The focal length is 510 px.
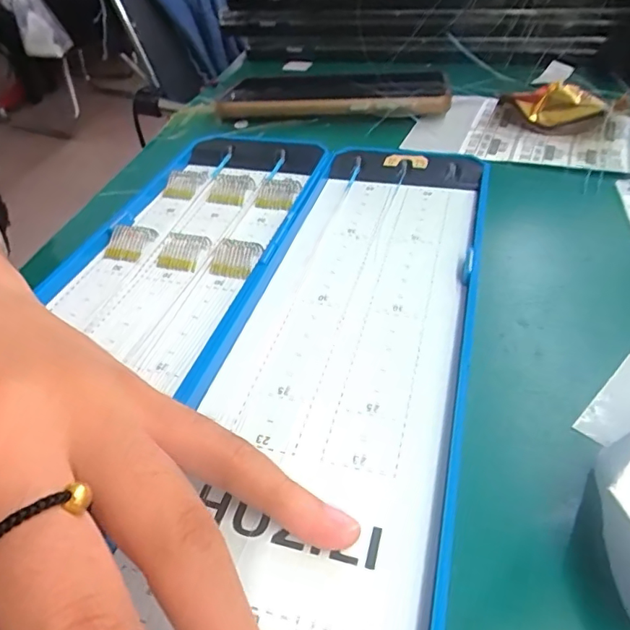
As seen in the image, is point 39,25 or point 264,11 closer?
point 264,11

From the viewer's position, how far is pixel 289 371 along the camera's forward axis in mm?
179

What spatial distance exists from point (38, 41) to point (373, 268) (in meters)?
2.502

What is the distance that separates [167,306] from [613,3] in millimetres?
437

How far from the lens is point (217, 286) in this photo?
218 millimetres

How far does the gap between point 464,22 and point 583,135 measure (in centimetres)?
19.4

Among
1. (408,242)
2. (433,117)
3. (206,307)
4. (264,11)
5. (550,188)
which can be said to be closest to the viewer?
(206,307)

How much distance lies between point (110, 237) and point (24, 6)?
239.4 cm

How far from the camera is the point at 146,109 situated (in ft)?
2.418

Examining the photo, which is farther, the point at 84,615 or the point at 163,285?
the point at 163,285

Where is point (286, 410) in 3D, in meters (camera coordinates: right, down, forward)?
(-0.009, 0.031, 0.168)

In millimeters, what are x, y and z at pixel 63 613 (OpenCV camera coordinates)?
(-41, 49, 84)

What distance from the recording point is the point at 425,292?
0.208m

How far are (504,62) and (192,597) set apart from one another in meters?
0.506

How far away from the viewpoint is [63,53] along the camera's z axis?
2080 mm

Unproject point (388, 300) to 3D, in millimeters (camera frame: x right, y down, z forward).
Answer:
(29, -6, 204)

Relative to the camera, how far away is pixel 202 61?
0.778 m

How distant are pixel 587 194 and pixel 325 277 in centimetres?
16.0

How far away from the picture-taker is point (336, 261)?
8.98 inches

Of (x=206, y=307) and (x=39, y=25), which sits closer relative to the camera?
(x=206, y=307)

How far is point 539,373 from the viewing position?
0.179m

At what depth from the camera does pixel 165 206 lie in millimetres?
275

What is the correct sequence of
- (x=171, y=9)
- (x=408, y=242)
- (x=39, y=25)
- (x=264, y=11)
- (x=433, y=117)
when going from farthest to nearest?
(x=39, y=25)
(x=171, y=9)
(x=264, y=11)
(x=433, y=117)
(x=408, y=242)
